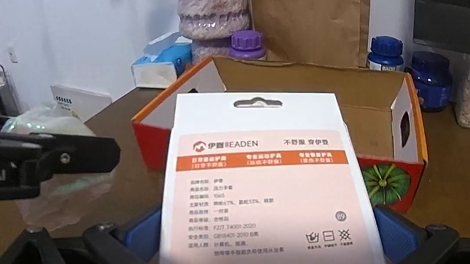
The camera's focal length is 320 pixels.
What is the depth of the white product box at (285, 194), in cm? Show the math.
True size ≈ 8.7 cm
Opposite edges: (164, 188), (369, 199)
Size in pixels = √((369 − 164)² + (199 − 188)²) = 205 px
Depth = focal length × true size ÷ size in pixels = 320 × 8.7 ÷ 205 = 13.6 cm
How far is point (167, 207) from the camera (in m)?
0.124
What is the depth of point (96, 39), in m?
0.849
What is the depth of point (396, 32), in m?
0.522
